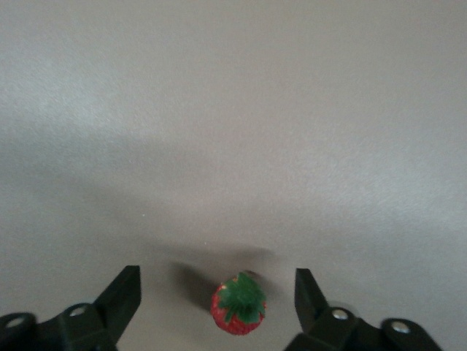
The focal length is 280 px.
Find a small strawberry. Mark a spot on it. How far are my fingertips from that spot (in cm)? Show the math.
Where the fingertips would meet: pixel (218, 285), depth ≈ 16.4 cm
Small strawberry: pixel (238, 300), depth ≈ 15.1 cm
Ahead = object depth − fingertip depth = 15.1 − 16.4 = -1.3 cm
Right of the fingertips ≈ 1.2 cm
Down from the fingertips ≈ 0.3 cm
Distance = √(ahead² + right² + down²) = √((-1.3)² + 1.2² + 0.3²) = 1.8 cm
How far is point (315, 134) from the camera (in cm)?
17.6
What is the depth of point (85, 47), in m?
0.172
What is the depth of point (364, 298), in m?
0.178
